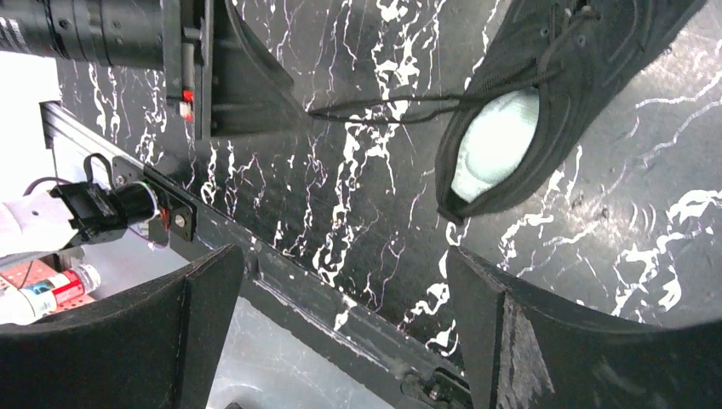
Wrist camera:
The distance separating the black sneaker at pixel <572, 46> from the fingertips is 0.165 metres.
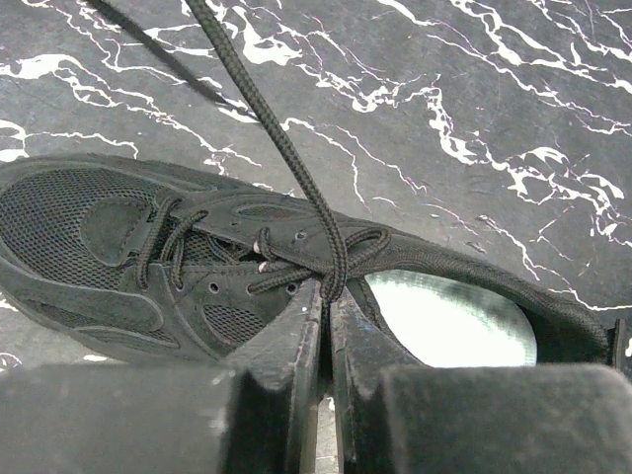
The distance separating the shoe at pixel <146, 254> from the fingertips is 0.072 metres.
